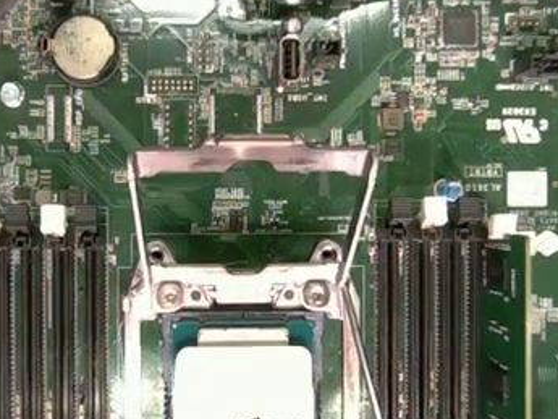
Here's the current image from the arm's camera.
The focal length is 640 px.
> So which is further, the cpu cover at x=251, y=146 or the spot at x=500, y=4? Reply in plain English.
Of the pair the cpu cover at x=251, y=146 and the spot at x=500, y=4, the one farther out is the spot at x=500, y=4.
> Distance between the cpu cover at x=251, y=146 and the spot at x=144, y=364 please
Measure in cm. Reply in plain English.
The cpu cover at x=251, y=146 and the spot at x=144, y=364 are 9.2 centimetres apart.
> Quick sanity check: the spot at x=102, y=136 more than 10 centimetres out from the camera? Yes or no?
yes
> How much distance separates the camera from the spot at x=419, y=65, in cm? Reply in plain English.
Along the camera's viewing axis, the spot at x=419, y=65 is 21.4 centimetres out.
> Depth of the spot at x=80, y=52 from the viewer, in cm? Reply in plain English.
The camera's distance to the spot at x=80, y=52 comes out to 19.6 centimetres.
